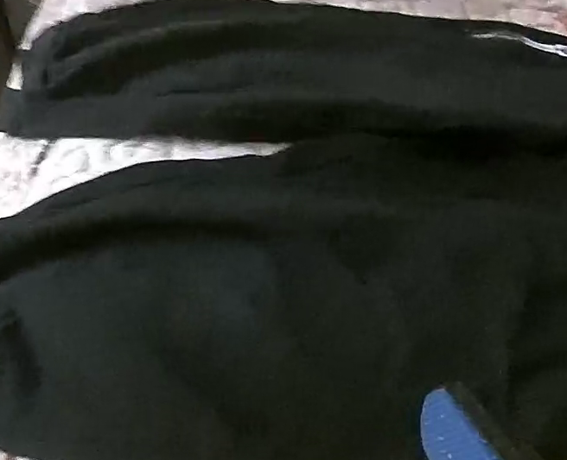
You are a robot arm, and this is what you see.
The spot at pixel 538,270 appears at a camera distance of twenty-five centimetres.
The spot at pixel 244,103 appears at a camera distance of twenty-nine centimetres.
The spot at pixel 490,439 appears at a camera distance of nine centimetres.
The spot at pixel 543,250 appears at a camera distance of twenty-five centimetres.
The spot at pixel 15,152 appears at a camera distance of thirty centimetres.
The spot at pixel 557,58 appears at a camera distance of thirty-eight centimetres.
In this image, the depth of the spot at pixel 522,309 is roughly twenty-three centimetres.
